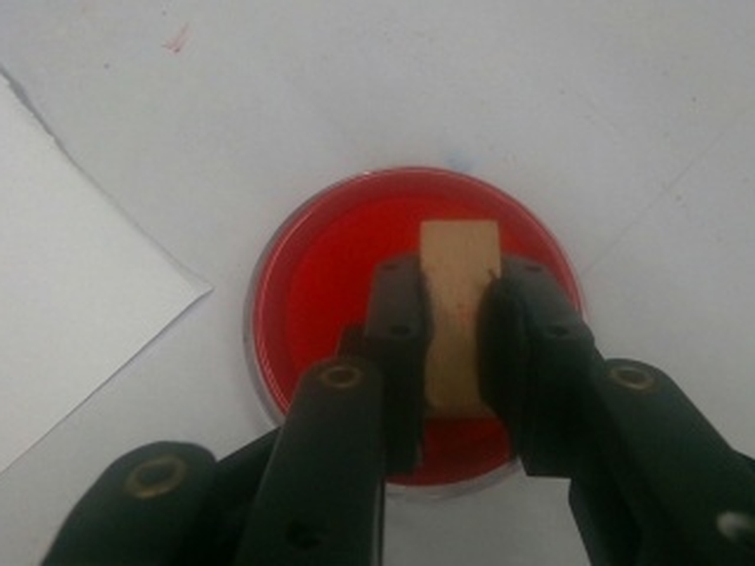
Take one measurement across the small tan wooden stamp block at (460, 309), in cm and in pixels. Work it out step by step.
Real size ≈ 3.5 cm
Edges: (460, 222), (460, 416)
Size in the image = 416 - 222 = 194 px
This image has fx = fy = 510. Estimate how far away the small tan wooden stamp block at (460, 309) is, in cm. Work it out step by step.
Distance from the camera = focal length × real size / size in the image = 510 × 3.5 / 194 = 9.2 cm
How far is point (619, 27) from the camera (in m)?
0.176
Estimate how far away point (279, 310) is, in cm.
11.7
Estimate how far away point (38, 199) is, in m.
0.135
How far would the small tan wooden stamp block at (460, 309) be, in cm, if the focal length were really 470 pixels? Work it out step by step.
Distance from the camera = focal length × real size / size in the image = 470 × 3.5 / 194 = 8.5 cm
